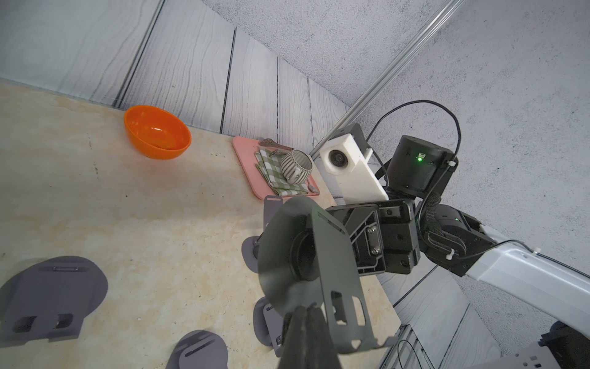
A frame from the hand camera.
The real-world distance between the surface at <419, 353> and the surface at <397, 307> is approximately 5.2 in.
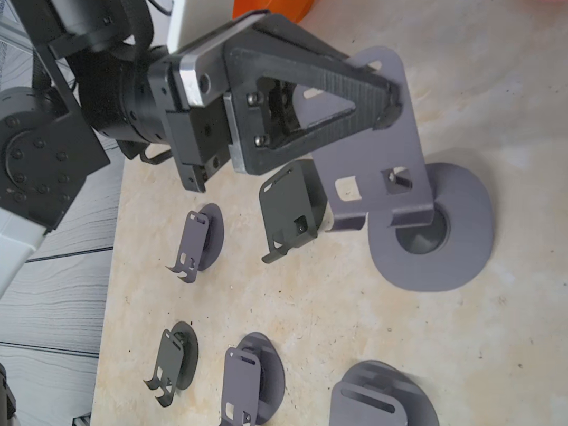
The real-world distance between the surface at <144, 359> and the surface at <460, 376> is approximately 18.0 in.
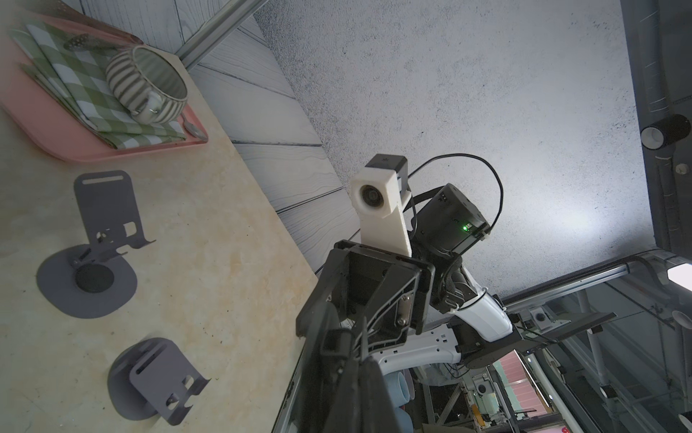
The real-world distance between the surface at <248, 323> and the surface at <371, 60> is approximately 24.9 in.
